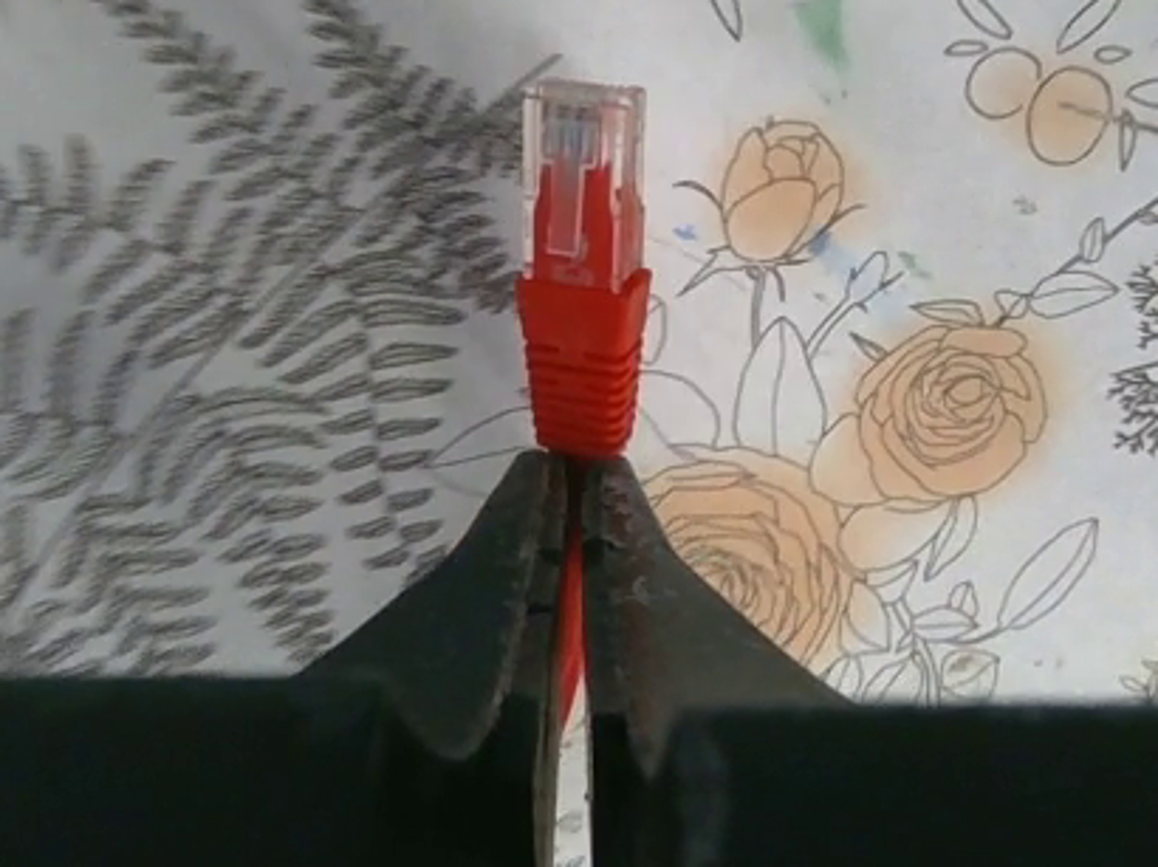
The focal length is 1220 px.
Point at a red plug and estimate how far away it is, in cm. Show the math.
Pixel: (586, 278)
Opposite edges: (583, 86), (583, 456)
Span in pixels = 456 - 86 = 370 px
True span ≈ 4.2 cm
Distance = focal length · true span / span in pixels = 1220 · 4.2 / 370 = 13.8 cm
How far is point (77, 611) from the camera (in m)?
0.17
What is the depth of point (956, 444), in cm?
17.0
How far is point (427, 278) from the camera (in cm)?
16.1
